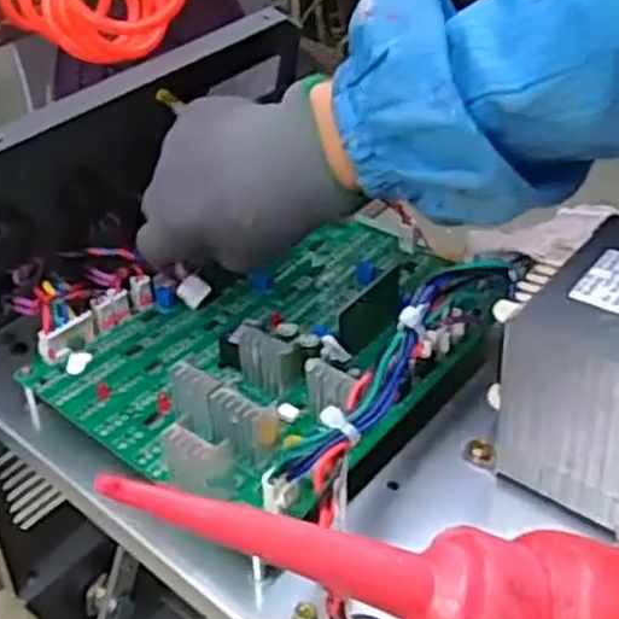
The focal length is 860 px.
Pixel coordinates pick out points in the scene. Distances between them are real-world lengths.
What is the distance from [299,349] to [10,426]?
0.490 feet

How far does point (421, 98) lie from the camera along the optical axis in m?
0.341

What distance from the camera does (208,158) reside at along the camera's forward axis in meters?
0.404

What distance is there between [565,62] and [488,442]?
171 millimetres

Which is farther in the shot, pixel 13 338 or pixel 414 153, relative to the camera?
pixel 13 338

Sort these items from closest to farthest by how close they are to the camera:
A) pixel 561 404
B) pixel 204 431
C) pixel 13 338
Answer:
pixel 561 404
pixel 204 431
pixel 13 338

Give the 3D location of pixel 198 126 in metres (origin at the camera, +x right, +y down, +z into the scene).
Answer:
(-0.054, -0.090, 0.411)

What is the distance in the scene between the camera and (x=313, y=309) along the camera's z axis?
1.477 ft

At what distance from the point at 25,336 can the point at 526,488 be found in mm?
266

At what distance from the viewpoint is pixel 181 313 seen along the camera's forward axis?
454 mm

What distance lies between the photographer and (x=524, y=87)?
333mm

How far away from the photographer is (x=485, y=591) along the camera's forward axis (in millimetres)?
175

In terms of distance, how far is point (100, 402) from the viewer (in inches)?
15.72

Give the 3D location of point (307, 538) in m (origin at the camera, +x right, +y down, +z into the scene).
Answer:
(-0.001, 0.043, 0.173)

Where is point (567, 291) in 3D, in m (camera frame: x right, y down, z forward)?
(0.100, -0.009, 0.350)

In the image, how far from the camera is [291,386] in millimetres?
403

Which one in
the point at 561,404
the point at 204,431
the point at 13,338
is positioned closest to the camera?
the point at 561,404

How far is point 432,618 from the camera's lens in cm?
17.8

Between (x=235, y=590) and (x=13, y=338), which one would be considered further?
(x=13, y=338)

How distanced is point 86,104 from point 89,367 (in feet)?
0.417

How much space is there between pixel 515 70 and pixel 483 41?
0.063 feet

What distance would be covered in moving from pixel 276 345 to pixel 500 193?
0.116m
